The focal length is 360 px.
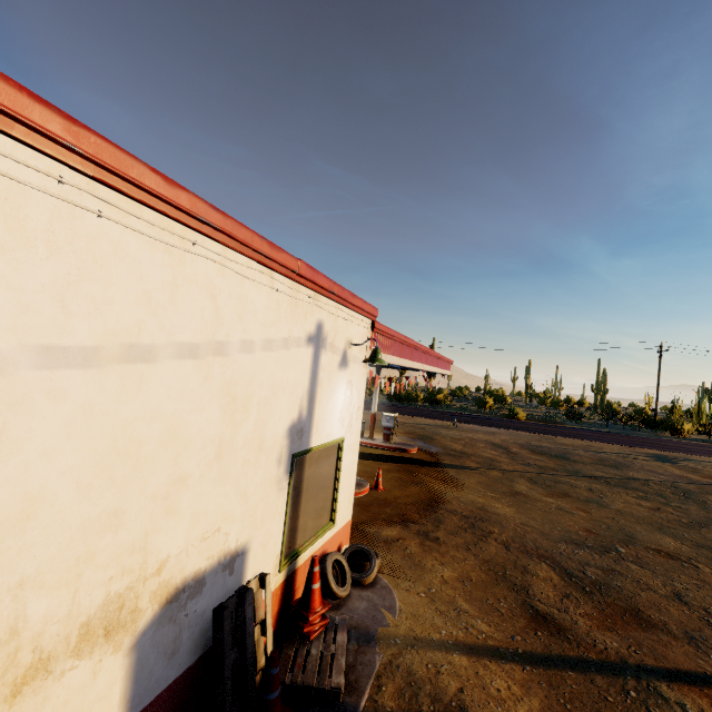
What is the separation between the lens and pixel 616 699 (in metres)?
4.49

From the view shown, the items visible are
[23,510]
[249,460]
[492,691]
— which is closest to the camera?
[23,510]

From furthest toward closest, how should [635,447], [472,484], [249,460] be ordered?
[635,447] > [472,484] > [249,460]

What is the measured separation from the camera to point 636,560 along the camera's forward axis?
27.2 feet

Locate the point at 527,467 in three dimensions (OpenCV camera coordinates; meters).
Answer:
(7.88, 5.12, 16.31)

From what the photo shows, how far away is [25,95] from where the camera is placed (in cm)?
186

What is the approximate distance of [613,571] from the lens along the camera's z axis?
25.0ft

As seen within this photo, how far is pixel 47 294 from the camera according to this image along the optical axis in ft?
6.88

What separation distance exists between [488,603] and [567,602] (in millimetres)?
1540

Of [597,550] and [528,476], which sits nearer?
[597,550]

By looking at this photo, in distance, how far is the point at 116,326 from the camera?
98.0 inches

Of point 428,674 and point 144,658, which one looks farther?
point 428,674

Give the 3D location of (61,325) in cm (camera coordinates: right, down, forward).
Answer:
(-180, -19, 218)

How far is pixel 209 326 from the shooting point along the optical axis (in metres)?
3.28

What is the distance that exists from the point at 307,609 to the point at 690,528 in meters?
12.0

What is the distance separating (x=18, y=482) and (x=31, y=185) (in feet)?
5.51

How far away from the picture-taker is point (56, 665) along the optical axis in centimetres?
232

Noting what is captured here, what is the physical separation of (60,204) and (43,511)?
1.86 m

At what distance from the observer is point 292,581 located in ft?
16.8

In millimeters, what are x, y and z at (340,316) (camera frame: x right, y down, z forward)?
(-247, -649, 5852)

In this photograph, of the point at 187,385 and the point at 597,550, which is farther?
the point at 597,550

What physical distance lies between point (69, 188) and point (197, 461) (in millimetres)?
2298

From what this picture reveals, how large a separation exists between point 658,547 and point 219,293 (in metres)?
11.9
